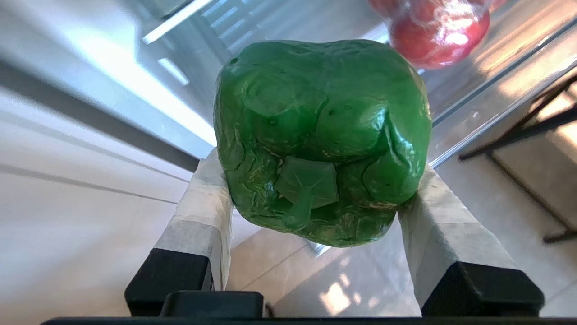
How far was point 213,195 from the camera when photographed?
90 mm

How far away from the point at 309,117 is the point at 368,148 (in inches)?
0.72

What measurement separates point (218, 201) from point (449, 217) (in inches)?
2.64

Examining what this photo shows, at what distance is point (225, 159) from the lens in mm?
94

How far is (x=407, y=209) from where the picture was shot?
0.315ft

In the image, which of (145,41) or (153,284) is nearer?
(153,284)

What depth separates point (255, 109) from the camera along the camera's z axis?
3.19 inches

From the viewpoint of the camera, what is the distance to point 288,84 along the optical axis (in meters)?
0.081

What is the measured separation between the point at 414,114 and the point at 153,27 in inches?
9.29

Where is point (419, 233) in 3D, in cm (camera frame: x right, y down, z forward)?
(3.9, 2.1, 8.7)

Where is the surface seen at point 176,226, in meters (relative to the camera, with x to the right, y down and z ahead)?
(-0.031, 0.017, 0.077)

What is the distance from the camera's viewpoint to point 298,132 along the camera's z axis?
8.2 centimetres

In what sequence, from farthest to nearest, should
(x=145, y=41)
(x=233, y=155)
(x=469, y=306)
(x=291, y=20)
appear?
(x=291, y=20), (x=145, y=41), (x=233, y=155), (x=469, y=306)

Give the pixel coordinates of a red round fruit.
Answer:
(439, 31)

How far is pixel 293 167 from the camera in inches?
3.53

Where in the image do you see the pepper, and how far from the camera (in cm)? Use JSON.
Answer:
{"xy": [322, 136], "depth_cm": 8.1}

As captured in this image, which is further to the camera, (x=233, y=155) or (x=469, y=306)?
(x=233, y=155)

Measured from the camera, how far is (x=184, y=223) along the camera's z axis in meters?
0.079

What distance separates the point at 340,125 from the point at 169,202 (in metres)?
0.469
